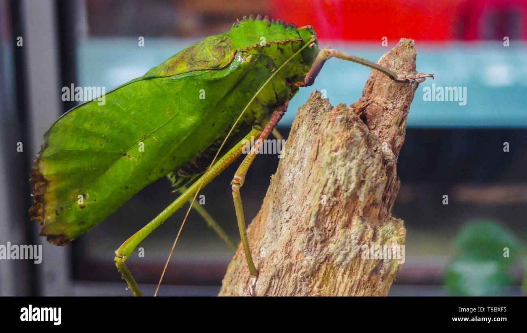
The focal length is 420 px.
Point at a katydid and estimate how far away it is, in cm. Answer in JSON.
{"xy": [175, 129], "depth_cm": 12.5}
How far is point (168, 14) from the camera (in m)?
0.164
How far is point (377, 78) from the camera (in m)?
0.119
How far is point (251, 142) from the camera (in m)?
0.127
